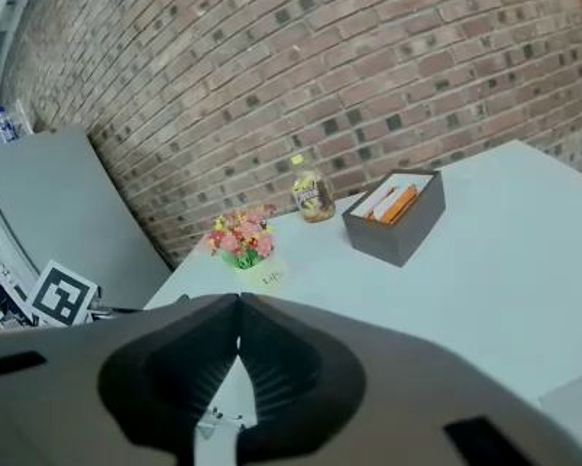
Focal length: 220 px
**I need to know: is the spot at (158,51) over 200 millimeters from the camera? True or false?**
True.

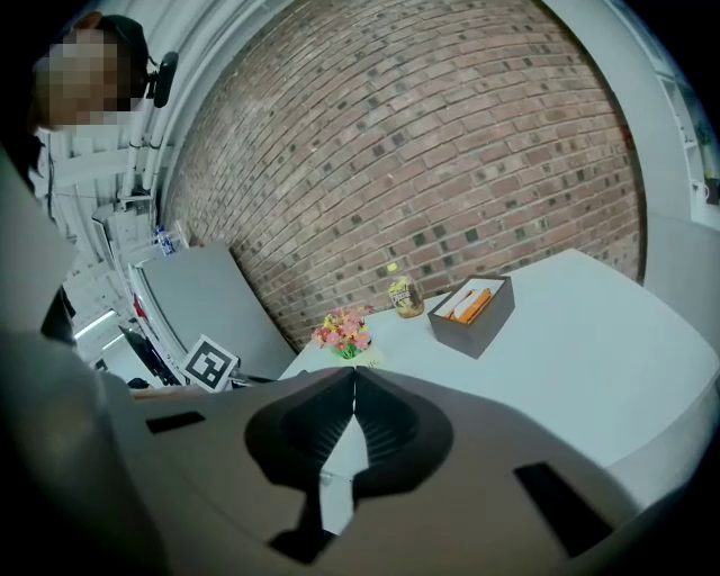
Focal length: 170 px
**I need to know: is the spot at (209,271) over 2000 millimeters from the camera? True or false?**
False.

